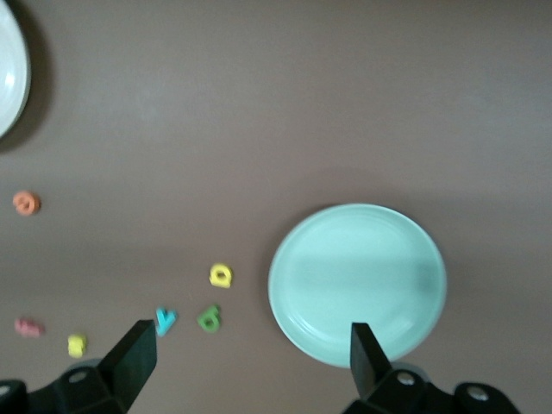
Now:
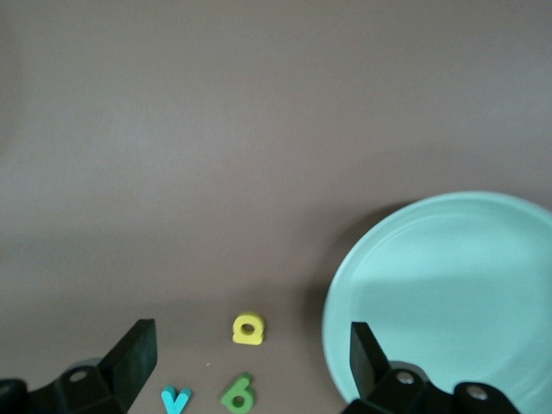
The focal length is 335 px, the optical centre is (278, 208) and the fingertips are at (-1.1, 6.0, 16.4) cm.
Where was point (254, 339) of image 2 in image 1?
[224, 282]
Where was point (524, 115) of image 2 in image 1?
[415, 156]
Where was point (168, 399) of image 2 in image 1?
[161, 316]
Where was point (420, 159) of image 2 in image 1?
[346, 177]
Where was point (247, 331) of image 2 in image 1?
[220, 278]
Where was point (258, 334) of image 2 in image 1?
[227, 279]
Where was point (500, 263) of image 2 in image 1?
[390, 251]
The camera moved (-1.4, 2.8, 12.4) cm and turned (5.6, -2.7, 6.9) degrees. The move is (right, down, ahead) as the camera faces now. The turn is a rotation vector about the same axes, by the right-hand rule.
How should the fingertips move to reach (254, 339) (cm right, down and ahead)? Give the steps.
Same point in image 1: (224, 282)
Lens distortion: small
Corrected for the turn = (224, 282) rotated by (-5.6, 2.7, -6.9) degrees = (250, 322)
Shift in y = 322 - 339 = -17 px
Pixels from centre = 322 - 208 = 114 px
Depth = (focal length × move down - pixels from centre × move ahead) / shift = (335 × 2.8 - 114 × 12.4) / (-17) = (938 - 1413.6) / (-17) = -475.6 / (-17) = 28.0 cm
Right of the camera = (x - centre x) × depth / focal length = (254 - 278) × 28.0 / 335 = -2.0 cm
Down from the camera = (y - centre y) × depth / focal length = (339 - 208) × 28.0 / 335 = 10.9 cm
Offset = (right, down, depth) - fingertips = (-2.0, 10.9, 28.0) - (-1.1, 6.0, 16.4) = (-0.9, 4.9, 11.6) cm
Between the fingers? no
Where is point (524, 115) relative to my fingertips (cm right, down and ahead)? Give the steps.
Same point in image 1: (415, 156)
Lens distortion: small
Corrected for the turn = (415, 156) rotated by (-5.6, 2.7, -6.9) degrees = (426, 171)
Shift in x = 426 - 524 = -98 px
Pixels from centre = 426 - 278 = 148 px
Depth = (focal length × move right - pixels from centre × move ahead) / shift = (335 × (-1.4) - 148 × 12.4) / (-98) = (-469 - 1835.2) / (-98) = -2304.2 / (-98) = 23.5 cm
Right of the camera ≈ 17.5 cm
Down from the camera ≈ -6.7 cm
Offset = (right, down, depth) - fingertips = (17.5, -6.7, 23.5) - (-1.1, 6.0, 16.4) = (18.6, -12.7, 7.1) cm
Between the fingers? no
